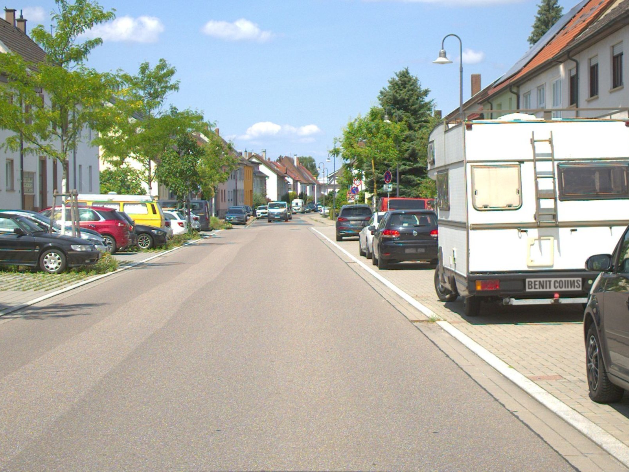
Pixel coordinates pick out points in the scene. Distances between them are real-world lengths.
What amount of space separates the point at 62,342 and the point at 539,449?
826 centimetres

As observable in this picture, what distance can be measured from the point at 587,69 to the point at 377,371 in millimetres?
35925

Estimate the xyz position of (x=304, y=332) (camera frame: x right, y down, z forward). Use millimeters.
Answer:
(-124, 1176, 16455)

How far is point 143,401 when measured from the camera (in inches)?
419

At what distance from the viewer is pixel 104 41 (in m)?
33.9

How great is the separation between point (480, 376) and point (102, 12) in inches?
908

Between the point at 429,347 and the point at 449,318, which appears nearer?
the point at 429,347

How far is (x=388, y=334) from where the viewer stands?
1625 centimetres

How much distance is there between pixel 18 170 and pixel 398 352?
1820 inches

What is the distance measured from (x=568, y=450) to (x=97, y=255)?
2401 centimetres

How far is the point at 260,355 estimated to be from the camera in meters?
13.9

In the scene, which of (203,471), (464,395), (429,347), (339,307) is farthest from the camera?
(339,307)

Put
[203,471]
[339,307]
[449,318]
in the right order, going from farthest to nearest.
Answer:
1. [339,307]
2. [449,318]
3. [203,471]

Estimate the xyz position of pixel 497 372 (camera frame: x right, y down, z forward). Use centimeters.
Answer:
(172, 128, 1276)

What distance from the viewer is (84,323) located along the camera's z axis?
18.1m

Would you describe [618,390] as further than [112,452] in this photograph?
Yes

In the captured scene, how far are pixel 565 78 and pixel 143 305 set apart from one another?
32.8 metres

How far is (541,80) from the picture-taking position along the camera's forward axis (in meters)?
56.2

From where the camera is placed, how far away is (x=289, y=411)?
10.2 m

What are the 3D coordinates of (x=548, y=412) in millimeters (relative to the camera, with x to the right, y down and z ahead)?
(1788, 1339, 10350)

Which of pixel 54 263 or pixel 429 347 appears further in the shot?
pixel 54 263

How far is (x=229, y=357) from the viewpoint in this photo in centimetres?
1376

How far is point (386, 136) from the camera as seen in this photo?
64.7 meters
